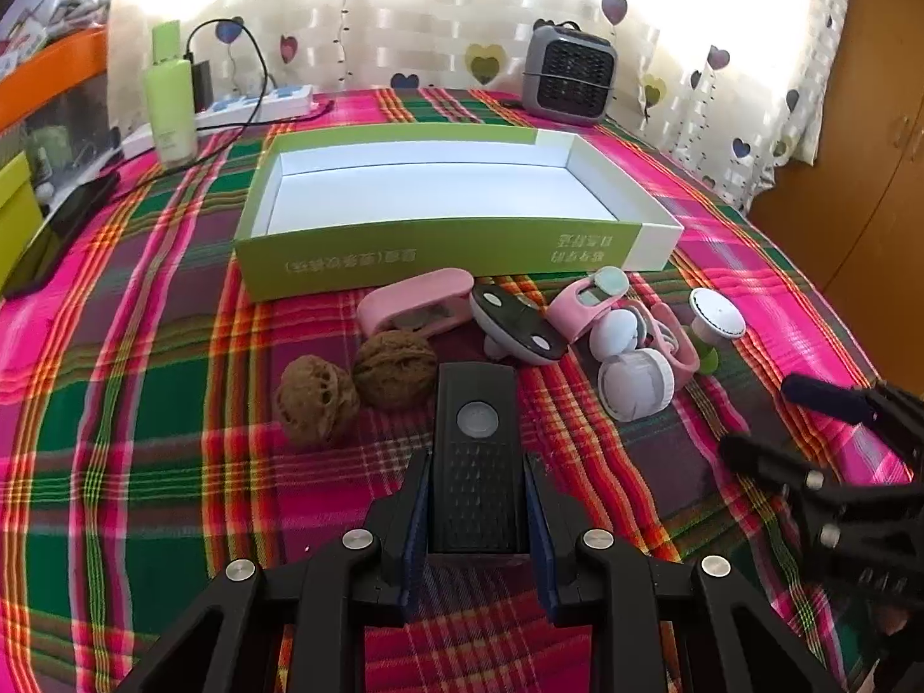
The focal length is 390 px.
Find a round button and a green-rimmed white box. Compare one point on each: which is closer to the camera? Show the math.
Round button: pixel (477, 419), depth ≈ 11.8 cm
Green-rimmed white box: pixel (354, 206), depth ≈ 22.1 cm
Compare the depths: 11.8 < 22.1
Closer: round button
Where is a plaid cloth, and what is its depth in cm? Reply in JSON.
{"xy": [159, 393], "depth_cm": 12.6}
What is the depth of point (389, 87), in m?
0.455
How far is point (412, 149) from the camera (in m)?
0.258
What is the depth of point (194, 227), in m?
0.196
